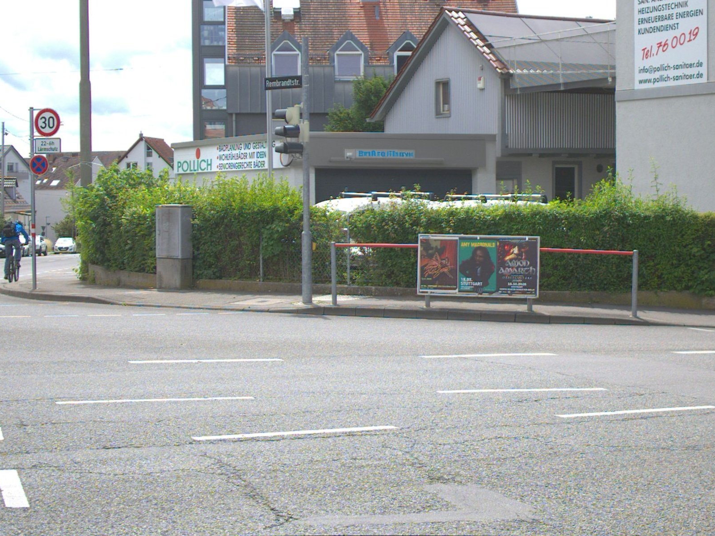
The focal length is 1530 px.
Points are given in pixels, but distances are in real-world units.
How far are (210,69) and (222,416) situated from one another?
55.6m

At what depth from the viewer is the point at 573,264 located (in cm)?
2448

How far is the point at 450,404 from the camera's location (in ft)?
38.2

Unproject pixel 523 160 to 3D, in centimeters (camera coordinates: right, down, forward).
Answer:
(417, -268, 3837)

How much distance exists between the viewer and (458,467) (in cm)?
916

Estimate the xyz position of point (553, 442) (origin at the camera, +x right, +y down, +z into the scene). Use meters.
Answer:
(1.29, 1.14, 10.05)

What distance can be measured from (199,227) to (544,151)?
39.3 feet

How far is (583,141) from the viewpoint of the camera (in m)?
38.1

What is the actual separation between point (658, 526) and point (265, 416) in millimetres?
3664

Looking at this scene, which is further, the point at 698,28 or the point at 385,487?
the point at 698,28

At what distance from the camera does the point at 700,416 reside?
1135 cm

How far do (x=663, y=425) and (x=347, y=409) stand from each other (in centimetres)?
227

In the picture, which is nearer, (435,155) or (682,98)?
(682,98)

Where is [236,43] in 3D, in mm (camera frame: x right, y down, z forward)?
(-5150, -9493, 65154)

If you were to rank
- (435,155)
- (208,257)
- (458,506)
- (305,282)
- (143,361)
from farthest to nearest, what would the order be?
(435,155) > (208,257) > (305,282) > (143,361) > (458,506)

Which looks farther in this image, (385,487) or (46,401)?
(46,401)

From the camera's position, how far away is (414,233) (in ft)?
83.0

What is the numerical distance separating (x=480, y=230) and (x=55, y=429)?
15.5m

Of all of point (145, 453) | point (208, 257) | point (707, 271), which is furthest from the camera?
point (208, 257)

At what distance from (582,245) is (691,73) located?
28.3ft

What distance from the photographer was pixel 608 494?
852 centimetres

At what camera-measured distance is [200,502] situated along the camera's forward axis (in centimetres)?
782

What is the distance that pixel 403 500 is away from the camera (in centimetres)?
814
